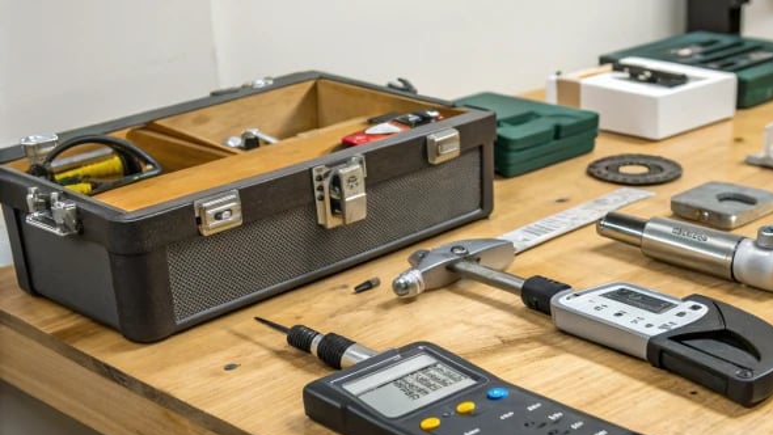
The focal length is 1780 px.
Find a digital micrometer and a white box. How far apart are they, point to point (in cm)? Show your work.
Digital micrometer: pixel (629, 321), depth: about 99.8 cm
White box: pixel (647, 97), depth: about 135.0 cm
Difference in the image plane: about 16.8 cm
Depth difference = 135.0 - 99.8 = 35.2 cm
Total distance = sqrt(difference in the image plane^2 + depth difference^2) = sqrt(16.8^2 + 35.2^2) = 39.0 cm
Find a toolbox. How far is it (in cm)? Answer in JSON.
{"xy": [744, 63], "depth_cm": 147.4}
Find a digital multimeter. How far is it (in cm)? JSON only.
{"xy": [481, 431], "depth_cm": 89.9}
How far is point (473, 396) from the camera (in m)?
0.93
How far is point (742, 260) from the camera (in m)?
1.07
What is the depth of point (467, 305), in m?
1.06
